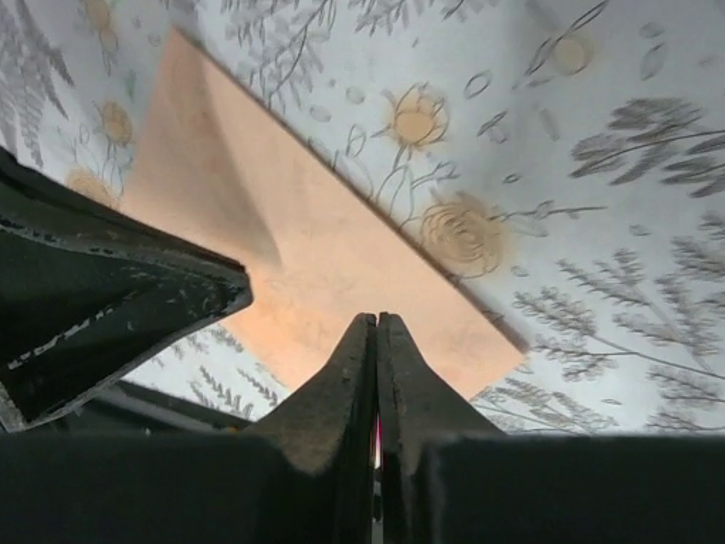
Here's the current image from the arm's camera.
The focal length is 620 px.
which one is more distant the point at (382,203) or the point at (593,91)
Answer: That would be the point at (382,203).
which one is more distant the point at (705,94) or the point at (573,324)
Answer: That would be the point at (573,324).
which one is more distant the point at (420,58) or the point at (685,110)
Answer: That would be the point at (420,58).
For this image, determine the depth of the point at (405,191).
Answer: Its depth is about 19.0 centimeters.
